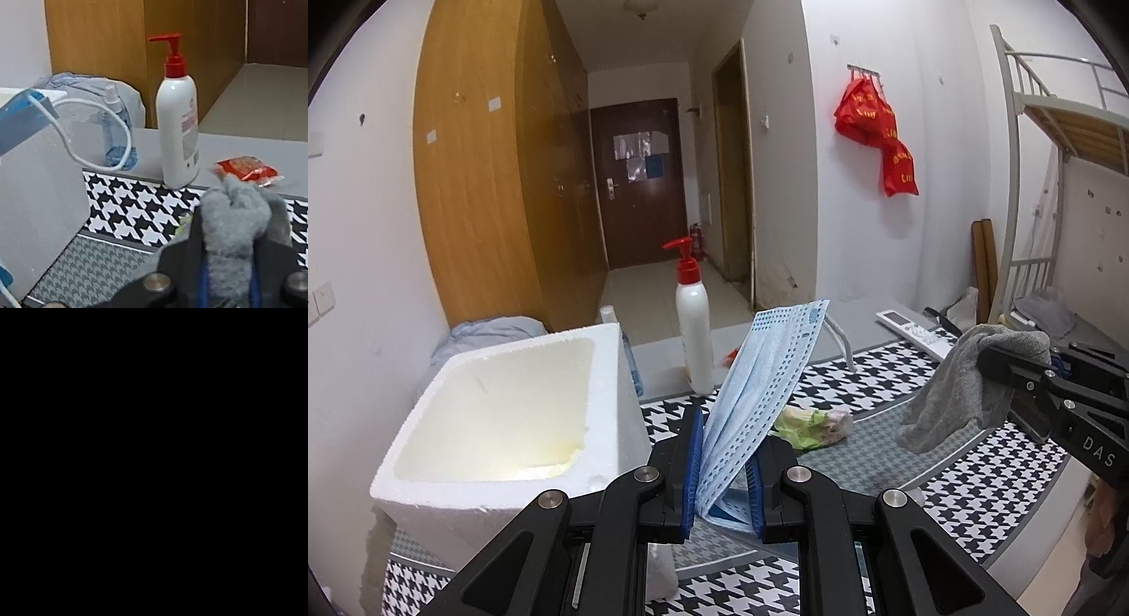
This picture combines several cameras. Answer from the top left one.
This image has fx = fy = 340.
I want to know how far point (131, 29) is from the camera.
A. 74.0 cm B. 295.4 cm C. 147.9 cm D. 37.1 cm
C
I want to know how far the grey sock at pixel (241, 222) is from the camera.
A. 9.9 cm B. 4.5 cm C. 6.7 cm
A
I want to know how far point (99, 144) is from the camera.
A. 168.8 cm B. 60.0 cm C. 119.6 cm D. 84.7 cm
B
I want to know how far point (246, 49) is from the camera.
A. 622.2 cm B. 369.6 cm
B
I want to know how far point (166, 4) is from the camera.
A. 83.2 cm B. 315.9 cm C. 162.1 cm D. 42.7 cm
C
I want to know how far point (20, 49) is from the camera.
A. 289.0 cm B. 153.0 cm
B
